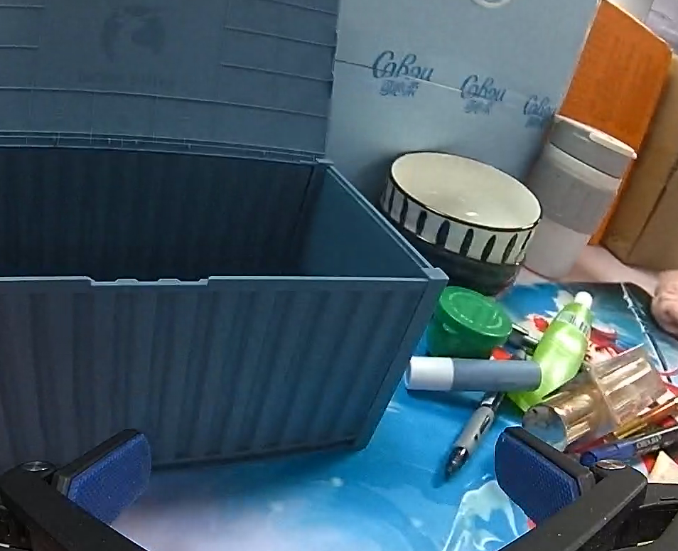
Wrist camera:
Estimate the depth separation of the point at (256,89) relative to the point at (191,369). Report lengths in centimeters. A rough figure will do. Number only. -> 8
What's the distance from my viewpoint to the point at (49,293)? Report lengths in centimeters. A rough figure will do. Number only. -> 13
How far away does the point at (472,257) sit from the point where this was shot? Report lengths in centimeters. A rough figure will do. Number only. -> 33
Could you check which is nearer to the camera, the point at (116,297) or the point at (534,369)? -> point at (116,297)
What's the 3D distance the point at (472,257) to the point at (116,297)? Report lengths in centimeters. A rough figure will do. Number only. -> 24
